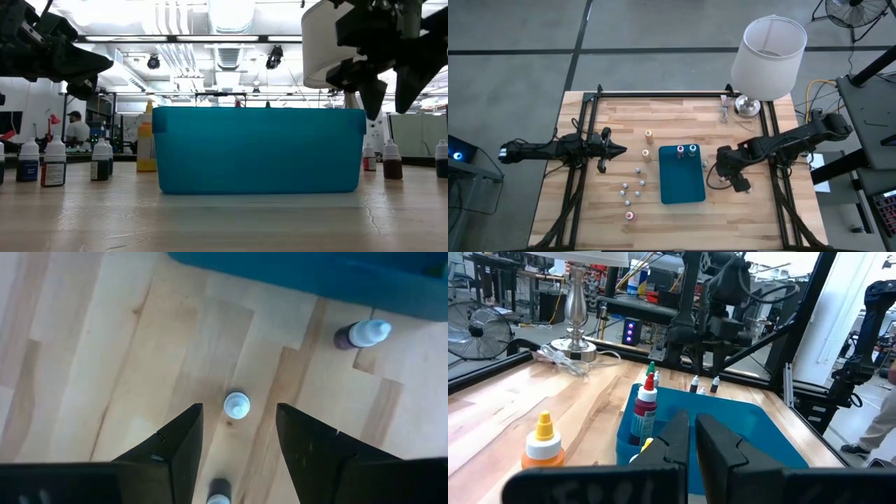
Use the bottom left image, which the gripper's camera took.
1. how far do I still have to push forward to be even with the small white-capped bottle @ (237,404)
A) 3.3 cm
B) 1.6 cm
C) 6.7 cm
A
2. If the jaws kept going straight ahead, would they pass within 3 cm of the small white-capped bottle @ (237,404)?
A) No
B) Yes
B
